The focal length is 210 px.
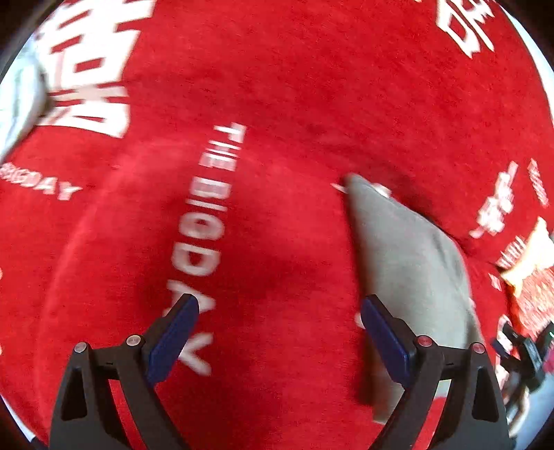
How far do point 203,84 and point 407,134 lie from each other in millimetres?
262

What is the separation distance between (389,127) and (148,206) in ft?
0.95

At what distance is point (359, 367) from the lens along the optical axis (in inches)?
6.35

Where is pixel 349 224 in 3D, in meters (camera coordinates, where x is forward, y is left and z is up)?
(0.258, -0.089, 0.015)

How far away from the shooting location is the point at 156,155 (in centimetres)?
22.7

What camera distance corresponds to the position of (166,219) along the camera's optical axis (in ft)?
0.59

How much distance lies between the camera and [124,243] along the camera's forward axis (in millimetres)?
155

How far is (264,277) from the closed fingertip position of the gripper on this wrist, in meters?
0.05

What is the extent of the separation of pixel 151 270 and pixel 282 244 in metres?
0.12

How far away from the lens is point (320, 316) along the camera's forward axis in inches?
7.07

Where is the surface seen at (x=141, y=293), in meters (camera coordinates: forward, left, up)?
(0.139, 0.108, -0.044)

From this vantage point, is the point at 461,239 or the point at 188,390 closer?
the point at 188,390

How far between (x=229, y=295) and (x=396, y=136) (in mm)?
266

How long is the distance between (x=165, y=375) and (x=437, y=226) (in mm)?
485

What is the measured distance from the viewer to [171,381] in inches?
4.44

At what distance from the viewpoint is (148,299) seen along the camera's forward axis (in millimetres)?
138

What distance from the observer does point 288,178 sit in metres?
0.27

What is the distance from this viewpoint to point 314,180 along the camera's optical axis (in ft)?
0.93

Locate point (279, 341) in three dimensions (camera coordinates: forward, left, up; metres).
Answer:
(0.157, 0.000, -0.083)

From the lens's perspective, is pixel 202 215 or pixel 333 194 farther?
pixel 333 194

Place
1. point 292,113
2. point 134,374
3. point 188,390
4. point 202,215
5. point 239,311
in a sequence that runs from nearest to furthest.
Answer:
point 134,374 < point 188,390 < point 239,311 < point 202,215 < point 292,113

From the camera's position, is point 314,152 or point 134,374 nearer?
point 134,374

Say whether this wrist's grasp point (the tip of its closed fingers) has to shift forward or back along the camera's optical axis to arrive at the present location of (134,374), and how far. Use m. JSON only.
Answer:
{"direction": "back", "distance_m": 0.083}

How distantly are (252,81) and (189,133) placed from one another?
0.393ft

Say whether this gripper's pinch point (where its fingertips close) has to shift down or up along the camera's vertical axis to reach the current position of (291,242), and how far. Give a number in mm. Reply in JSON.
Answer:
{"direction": "up", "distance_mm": 29}

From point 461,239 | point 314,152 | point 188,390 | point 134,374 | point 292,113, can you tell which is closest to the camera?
point 134,374

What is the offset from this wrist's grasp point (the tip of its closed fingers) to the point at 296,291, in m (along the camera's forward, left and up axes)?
(0.055, -0.016, -0.014)
